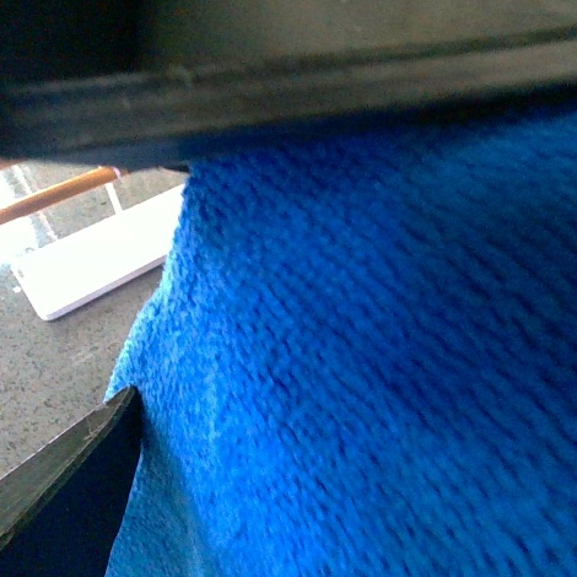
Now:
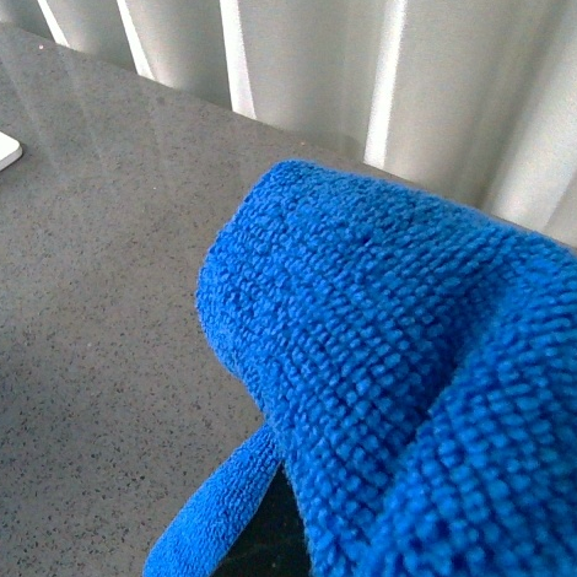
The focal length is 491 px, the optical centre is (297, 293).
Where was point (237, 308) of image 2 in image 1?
moved
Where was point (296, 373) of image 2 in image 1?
moved
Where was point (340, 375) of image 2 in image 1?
moved
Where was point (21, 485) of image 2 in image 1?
hidden
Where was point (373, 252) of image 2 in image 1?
moved
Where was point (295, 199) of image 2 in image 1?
moved
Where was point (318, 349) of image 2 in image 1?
moved
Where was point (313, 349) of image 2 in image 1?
moved
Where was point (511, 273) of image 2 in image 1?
moved
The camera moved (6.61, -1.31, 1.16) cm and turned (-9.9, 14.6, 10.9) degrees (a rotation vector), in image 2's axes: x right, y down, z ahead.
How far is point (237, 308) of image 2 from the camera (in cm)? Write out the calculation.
Same point in image 1: it moved, so can't triangulate
Depth: about 7.5 cm
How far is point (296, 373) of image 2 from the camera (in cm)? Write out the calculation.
Same point in image 1: it moved, so can't triangulate
Depth: about 6.4 cm
